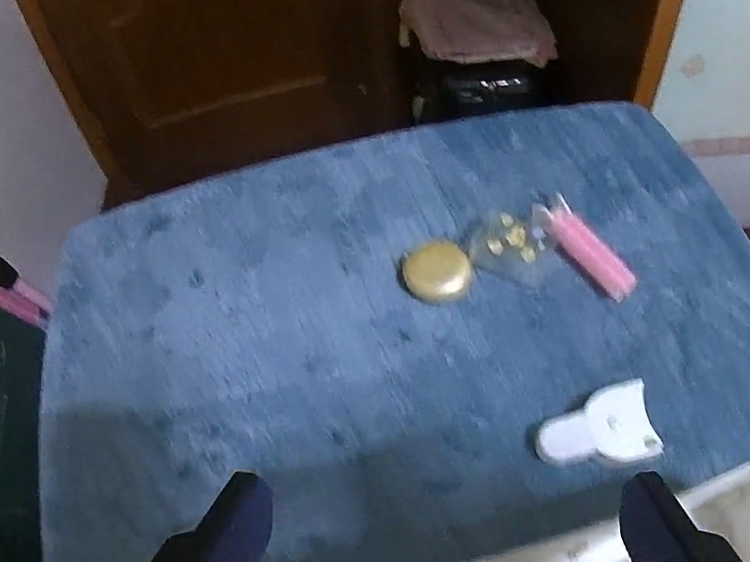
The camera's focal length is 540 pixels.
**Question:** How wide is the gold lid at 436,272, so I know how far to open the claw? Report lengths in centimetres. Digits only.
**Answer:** 5.4

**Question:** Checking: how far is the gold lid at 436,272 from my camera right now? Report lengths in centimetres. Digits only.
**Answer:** 41.9

